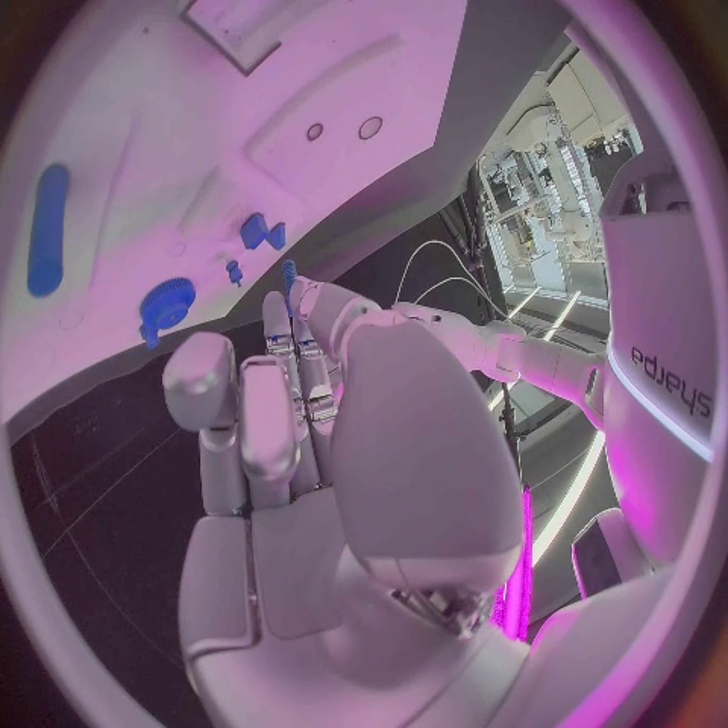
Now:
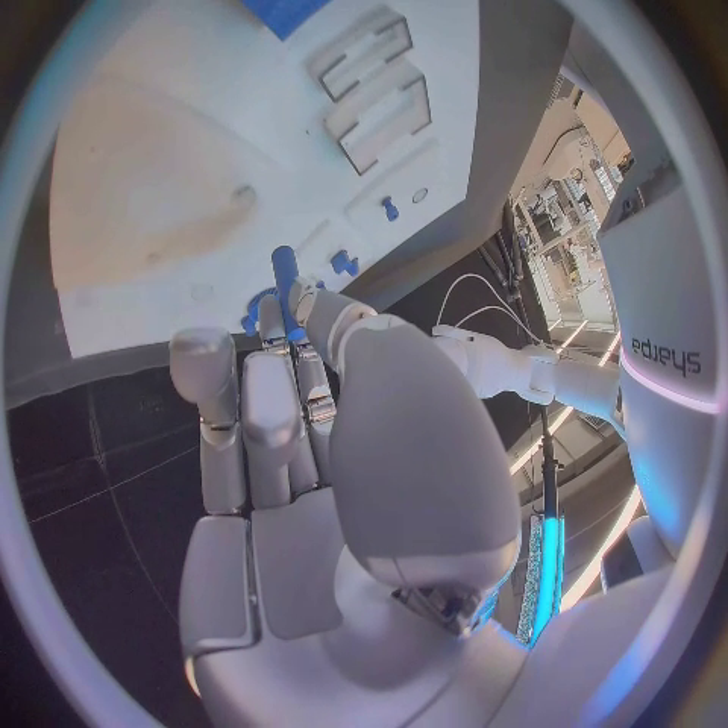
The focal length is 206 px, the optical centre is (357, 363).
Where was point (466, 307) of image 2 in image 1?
[427, 278]
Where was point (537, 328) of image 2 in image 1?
[495, 295]
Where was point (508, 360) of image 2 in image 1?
[476, 339]
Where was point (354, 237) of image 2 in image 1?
[272, 193]
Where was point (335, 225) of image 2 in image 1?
[235, 176]
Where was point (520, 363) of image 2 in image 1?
[487, 341]
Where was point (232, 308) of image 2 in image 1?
[122, 317]
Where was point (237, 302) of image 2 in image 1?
[124, 309]
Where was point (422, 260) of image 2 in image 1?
[374, 223]
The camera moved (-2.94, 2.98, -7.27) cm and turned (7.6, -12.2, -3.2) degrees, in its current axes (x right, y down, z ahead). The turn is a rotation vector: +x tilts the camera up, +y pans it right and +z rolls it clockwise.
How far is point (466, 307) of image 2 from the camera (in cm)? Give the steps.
In image 1: (427, 278)
Lens distortion: too large to triangulate
Depth ≈ 66.8 cm
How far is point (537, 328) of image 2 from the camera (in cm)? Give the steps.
In image 1: (495, 295)
Lens distortion: too large to triangulate
Depth ≈ 104.3 cm
